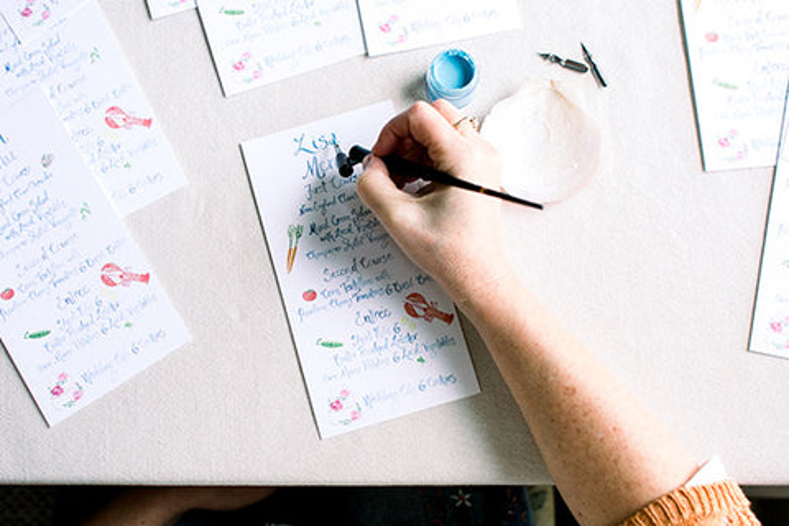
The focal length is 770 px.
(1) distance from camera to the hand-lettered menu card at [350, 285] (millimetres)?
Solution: 510 millimeters
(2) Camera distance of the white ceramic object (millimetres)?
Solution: 516 millimeters
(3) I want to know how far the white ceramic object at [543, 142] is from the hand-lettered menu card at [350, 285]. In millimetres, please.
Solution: 160 millimeters
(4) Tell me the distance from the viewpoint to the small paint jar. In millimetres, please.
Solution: 514 millimeters
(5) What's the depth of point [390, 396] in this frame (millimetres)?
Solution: 500 millimeters
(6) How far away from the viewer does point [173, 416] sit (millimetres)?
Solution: 504 millimeters
